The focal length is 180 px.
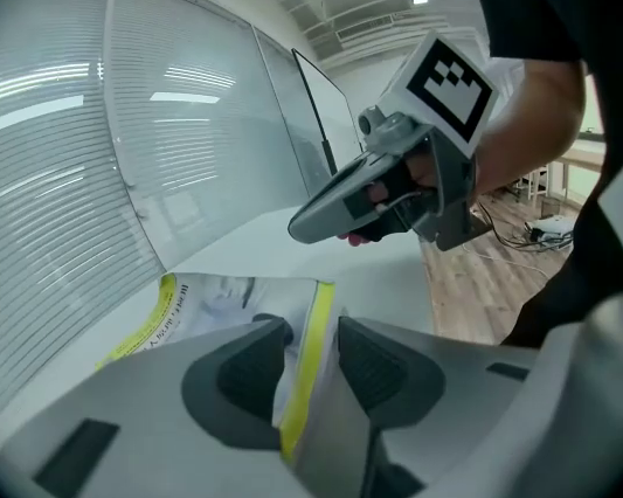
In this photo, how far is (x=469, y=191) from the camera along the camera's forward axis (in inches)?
3.60

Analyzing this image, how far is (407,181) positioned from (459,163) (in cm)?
3.8

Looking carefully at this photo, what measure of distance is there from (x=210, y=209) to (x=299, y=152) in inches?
36.85

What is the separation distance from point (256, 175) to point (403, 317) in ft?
2.954

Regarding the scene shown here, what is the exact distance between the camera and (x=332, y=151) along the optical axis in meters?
0.893

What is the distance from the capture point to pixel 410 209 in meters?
0.146

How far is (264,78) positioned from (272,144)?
21.76 inches

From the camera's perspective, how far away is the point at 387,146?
0.358ft

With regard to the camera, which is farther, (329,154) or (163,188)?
(329,154)

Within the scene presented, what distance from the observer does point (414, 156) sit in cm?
10.1

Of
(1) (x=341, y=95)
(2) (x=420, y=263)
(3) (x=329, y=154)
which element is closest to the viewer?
(2) (x=420, y=263)

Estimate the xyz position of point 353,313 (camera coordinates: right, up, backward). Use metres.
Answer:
(0.041, -0.064, -0.168)

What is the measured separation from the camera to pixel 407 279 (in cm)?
18.3

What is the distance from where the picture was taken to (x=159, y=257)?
43.3cm

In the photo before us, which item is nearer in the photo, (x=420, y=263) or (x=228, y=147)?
(x=420, y=263)

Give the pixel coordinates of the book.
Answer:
[214, 299]

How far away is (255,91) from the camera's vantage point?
81.6 cm

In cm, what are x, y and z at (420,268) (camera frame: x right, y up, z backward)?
(12.8, -2.5, -19.1)
